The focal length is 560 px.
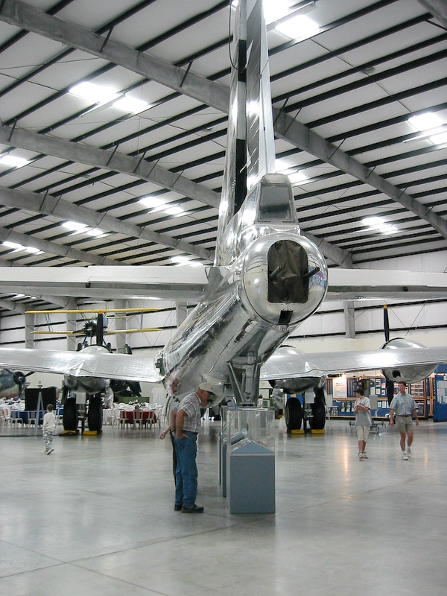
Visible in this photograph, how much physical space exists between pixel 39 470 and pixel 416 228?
2300cm

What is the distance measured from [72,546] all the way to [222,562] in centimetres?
138

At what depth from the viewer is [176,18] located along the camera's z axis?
13.3 meters

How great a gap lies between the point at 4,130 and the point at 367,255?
20.6m

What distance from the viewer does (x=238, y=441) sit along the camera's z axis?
6293mm

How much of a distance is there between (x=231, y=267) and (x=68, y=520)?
3107 millimetres

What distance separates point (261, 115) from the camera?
657 cm

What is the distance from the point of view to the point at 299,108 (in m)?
17.4

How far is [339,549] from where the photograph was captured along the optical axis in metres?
4.68

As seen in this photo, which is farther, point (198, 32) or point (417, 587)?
point (198, 32)

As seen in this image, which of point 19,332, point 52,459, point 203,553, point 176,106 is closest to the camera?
point 203,553

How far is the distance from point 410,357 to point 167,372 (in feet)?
20.5

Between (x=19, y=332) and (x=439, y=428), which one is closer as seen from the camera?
(x=439, y=428)

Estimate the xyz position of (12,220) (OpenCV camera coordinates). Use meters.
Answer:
(-10.44, -3.81, 27.89)

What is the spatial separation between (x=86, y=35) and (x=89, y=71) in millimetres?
1930

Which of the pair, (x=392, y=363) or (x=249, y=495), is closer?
(x=249, y=495)

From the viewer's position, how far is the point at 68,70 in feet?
49.3

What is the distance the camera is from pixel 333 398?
29.6 m

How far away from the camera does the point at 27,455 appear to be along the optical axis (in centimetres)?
1213

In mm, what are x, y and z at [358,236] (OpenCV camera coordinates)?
(7075, -3216, 29516)

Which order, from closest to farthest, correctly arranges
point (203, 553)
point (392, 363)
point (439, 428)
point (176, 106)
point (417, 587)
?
point (417, 587) → point (203, 553) → point (392, 363) → point (176, 106) → point (439, 428)

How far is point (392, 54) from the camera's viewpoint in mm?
14461

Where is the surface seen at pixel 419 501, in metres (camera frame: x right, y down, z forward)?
(2.34, 2.44, 6.76)
